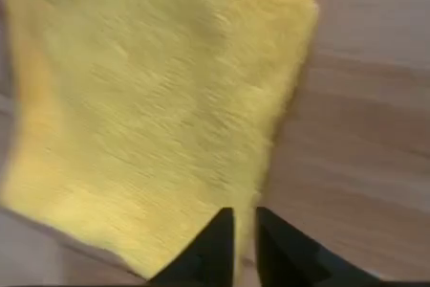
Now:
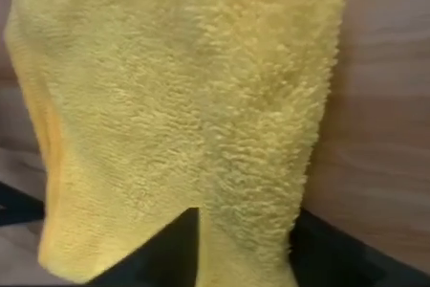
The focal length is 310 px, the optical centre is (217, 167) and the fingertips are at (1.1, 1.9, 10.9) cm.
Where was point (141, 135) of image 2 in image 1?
[133, 89]
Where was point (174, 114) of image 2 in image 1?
[170, 77]
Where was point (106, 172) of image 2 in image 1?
[87, 118]
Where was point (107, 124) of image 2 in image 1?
[99, 75]
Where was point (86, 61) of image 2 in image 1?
[89, 15]
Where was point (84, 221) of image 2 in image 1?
[50, 160]
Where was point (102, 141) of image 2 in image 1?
[90, 89]
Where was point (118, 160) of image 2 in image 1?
[102, 108]
